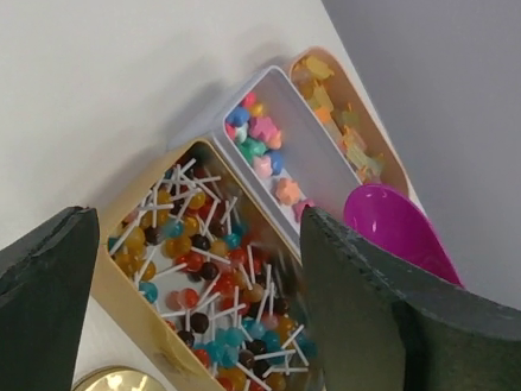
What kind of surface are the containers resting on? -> A plain white surface
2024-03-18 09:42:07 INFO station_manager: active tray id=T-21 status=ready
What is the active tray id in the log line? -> The active tray id is T-21.
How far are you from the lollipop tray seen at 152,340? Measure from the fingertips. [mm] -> 191 millimeters
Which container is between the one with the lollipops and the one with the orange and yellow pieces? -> The whitish container with the small multicoloured pieces is between them.
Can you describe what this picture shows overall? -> Three containers of small colourful items sit side by side on a white surface, and one of them is full of lollipops with white sticks. A shiny magenta object is near the right side, and part of a round gold-coloured object shows at the bottom. Two dark gripper fingers reach in from the lower edges.
